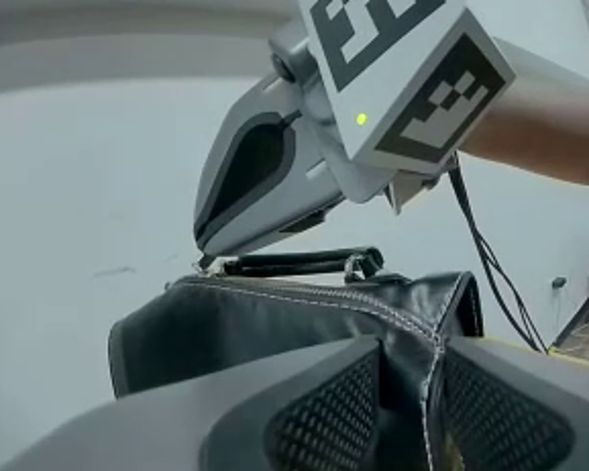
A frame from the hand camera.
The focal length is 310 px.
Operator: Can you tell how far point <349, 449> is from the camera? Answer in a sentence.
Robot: The distance from the camera to point <349, 449> is 9.7 centimetres.
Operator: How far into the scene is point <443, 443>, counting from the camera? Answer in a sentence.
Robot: From the lens, point <443, 443> is about 9.9 centimetres away.
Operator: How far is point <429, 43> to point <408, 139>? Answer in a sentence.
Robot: The distance separating point <429, 43> and point <408, 139> is roughly 3.7 centimetres.
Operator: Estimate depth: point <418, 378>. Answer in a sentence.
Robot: From the viewpoint of this photo, point <418, 378> is 10.3 centimetres away.
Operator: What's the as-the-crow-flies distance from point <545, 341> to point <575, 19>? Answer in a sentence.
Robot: The vector from point <545, 341> to point <575, 19> has a length of 211.3 centimetres.
